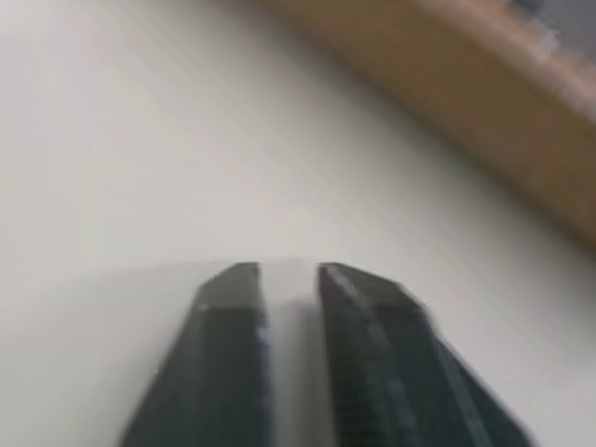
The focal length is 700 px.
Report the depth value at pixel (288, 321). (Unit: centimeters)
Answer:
10.5 cm
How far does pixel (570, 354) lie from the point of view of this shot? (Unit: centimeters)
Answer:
12.0 cm
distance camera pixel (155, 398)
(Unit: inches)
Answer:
2.7 in
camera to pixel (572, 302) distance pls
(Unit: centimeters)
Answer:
12.5 cm
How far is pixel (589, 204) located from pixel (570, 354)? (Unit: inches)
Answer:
1.0 in
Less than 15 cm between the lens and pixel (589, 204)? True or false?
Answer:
true
